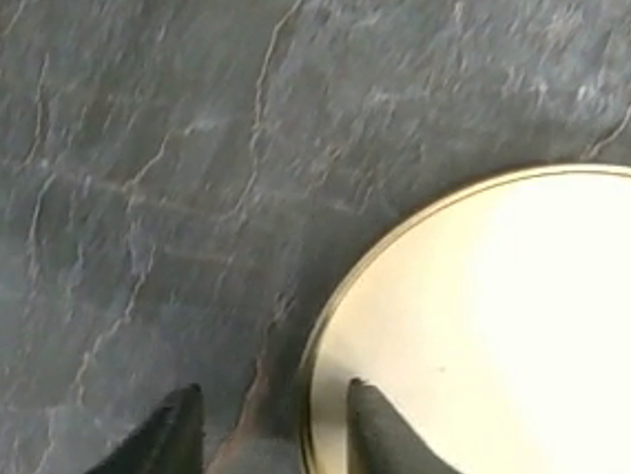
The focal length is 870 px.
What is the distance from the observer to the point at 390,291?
144mm

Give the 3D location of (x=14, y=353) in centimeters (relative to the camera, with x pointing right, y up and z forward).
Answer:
(-5.3, -2.1, 15.1)

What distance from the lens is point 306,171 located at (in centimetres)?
14.1

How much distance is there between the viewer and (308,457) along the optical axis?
0.153m

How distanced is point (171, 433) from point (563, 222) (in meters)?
0.070

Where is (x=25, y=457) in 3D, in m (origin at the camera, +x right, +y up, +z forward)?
(-0.054, -0.041, 0.156)

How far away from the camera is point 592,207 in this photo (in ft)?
0.457

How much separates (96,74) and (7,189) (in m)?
0.025

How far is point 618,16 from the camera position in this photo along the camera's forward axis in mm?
133

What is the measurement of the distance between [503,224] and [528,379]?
27mm

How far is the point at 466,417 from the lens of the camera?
14.9 centimetres

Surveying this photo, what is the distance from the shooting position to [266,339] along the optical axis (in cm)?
14.9

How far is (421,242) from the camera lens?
0.466 ft

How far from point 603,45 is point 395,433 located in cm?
6.7

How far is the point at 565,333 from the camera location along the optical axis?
144 mm

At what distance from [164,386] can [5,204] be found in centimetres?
4.1

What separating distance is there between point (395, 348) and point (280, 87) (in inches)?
1.85

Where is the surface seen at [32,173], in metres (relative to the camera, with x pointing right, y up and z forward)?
(-0.047, 0.010, 0.142)
